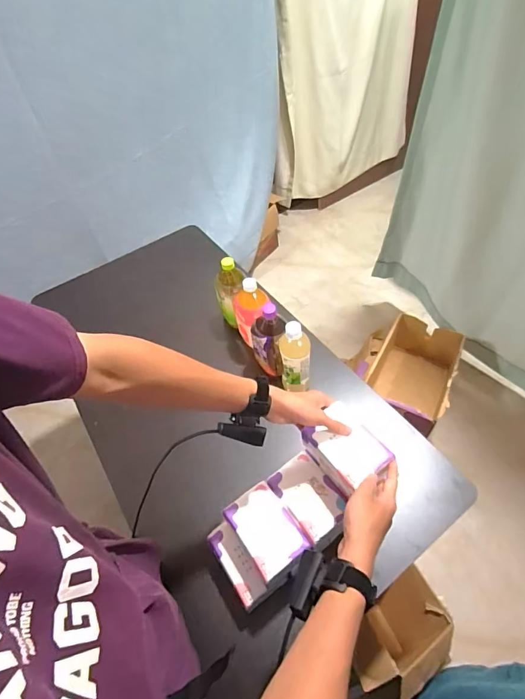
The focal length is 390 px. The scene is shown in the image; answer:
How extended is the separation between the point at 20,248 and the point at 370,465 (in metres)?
1.459

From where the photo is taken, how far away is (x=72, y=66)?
1.355m

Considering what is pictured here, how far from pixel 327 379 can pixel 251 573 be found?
18.87 inches

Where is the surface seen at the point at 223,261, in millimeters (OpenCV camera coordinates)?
(-93, -211, 918)

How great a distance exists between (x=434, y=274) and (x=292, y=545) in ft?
4.543

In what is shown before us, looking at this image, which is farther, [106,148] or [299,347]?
[106,148]

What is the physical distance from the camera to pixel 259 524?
63.2 centimetres

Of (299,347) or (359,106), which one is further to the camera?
(359,106)

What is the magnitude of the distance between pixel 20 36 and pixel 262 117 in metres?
0.964

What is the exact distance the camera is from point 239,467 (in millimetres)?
900

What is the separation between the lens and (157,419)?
3.039ft

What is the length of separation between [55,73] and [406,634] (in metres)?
2.066

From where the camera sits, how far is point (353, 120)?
2.116 metres

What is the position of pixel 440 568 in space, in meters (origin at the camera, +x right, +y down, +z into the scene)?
(0.619, 0.758, 1.347)

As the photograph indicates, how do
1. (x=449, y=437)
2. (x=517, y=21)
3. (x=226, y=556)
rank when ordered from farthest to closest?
(x=449, y=437) → (x=517, y=21) → (x=226, y=556)

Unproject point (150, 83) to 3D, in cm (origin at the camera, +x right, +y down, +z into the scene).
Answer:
(-46.2, -110.6, 158.1)

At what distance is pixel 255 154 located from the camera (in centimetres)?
183.3

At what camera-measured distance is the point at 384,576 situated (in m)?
0.679

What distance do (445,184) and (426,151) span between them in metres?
0.137

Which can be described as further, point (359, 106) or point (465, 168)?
point (359, 106)

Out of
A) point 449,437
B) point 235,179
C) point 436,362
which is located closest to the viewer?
point 436,362

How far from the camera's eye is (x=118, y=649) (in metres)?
0.328

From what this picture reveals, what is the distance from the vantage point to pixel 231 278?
39.42 inches
